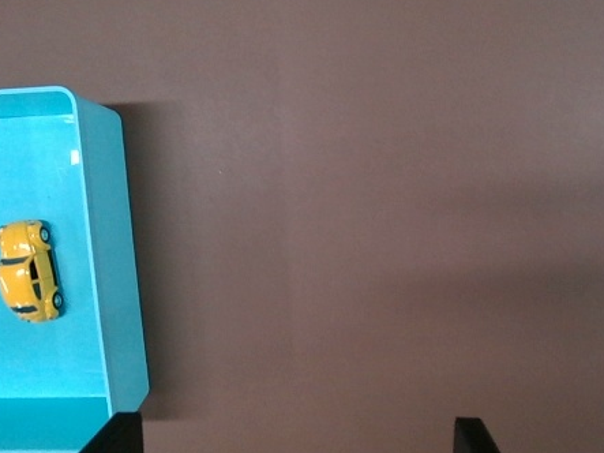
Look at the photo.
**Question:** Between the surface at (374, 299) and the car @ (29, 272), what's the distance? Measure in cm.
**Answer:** Somewhere around 34.3 cm.

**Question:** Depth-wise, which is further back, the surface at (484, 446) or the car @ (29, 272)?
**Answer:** The car @ (29, 272) sits farther back.

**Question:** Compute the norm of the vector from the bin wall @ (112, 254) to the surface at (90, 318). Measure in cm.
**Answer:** I get 11.4 cm.

